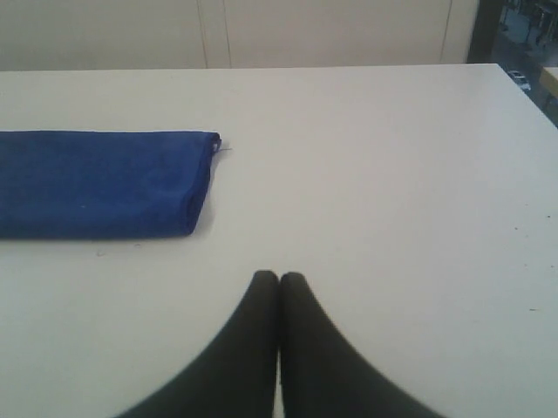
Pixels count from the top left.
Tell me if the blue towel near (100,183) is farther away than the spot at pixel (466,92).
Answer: no
